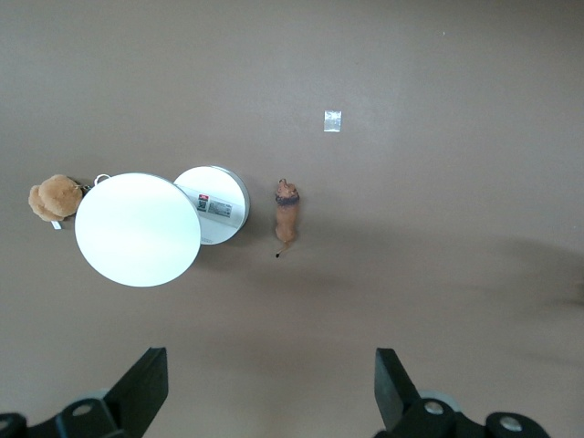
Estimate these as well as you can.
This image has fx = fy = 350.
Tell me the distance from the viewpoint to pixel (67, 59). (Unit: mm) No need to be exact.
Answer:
524
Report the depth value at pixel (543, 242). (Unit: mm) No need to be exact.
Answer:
541
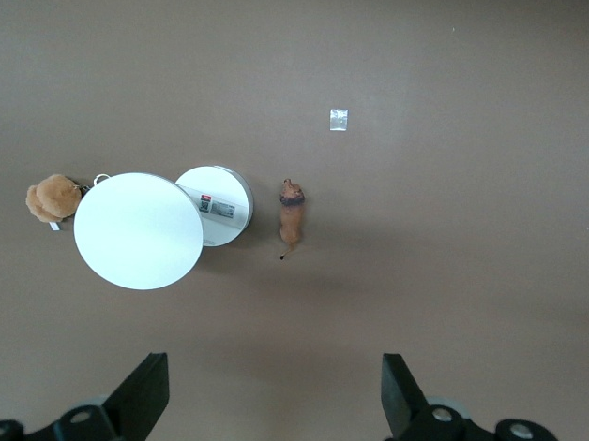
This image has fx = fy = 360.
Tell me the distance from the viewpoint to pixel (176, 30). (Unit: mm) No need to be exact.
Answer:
514
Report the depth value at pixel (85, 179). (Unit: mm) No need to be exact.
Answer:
565
